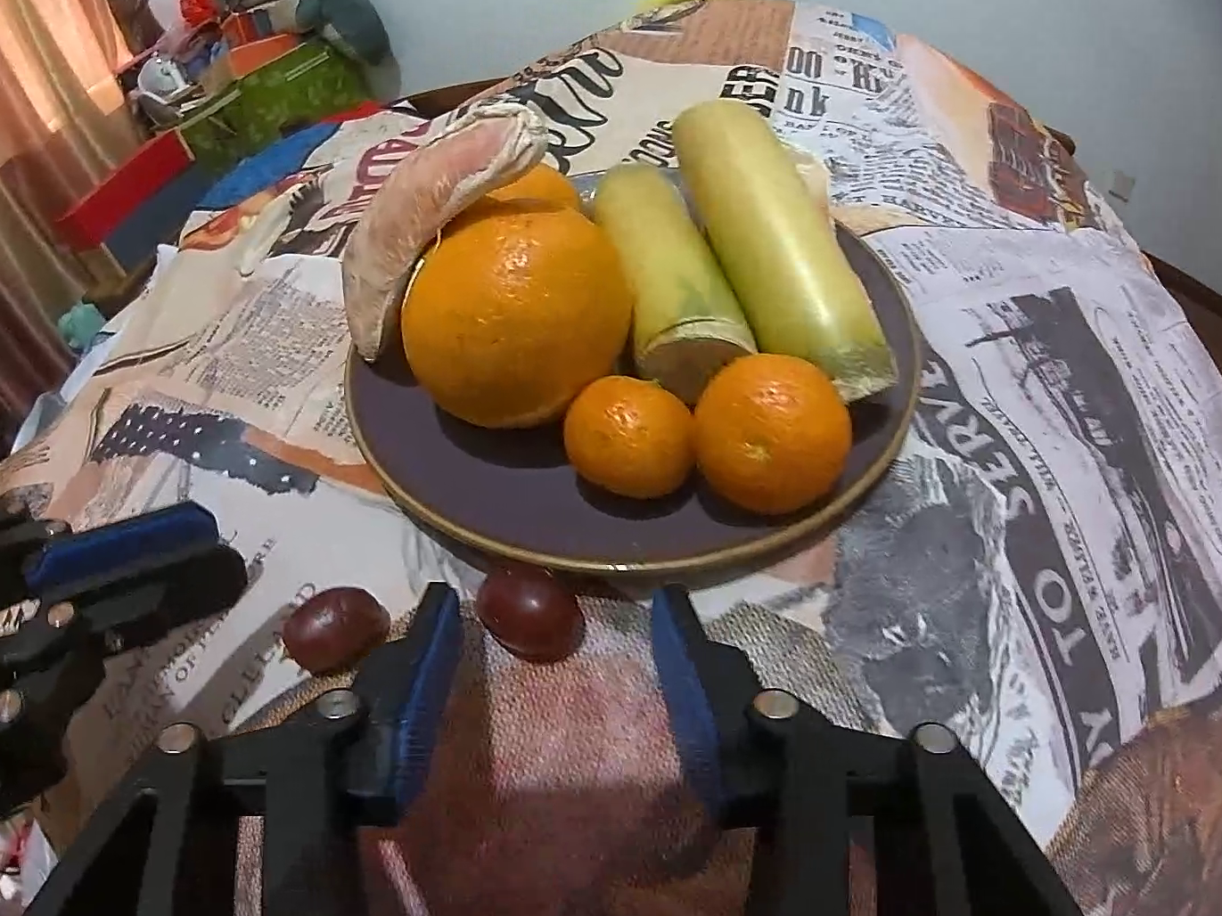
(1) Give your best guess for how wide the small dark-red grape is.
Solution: roughly 1.0 inches
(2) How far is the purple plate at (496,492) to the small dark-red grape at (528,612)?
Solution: About 1.7 inches, straight-line.
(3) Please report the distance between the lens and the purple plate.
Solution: Looks like 5.9 inches.
